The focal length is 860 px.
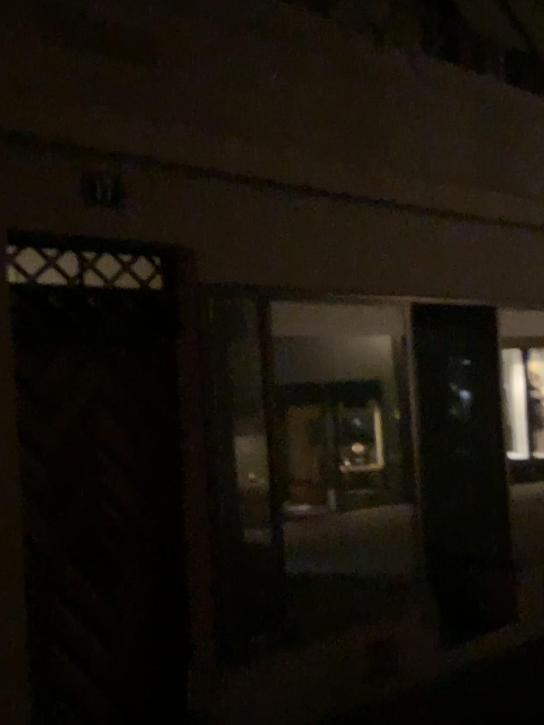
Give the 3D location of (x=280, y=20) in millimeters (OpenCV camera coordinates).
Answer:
(47, -1889, 4772)

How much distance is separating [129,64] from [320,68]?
1.43 m

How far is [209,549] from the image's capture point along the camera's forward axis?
13.8 feet

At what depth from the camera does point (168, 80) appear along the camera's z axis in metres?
4.14

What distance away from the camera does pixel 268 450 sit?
4.51 metres

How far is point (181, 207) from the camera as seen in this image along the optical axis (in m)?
4.19

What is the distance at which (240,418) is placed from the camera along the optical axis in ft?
14.4

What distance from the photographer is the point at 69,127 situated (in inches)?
144

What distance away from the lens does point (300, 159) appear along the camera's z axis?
4753 mm

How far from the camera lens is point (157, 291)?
4.35m

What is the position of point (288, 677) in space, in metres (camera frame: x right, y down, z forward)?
(0.09, 1.65, 4.48)

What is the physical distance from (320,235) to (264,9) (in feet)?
4.11

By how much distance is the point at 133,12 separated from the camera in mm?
4038

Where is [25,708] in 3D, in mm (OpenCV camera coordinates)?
(-1011, 1423, 3496)
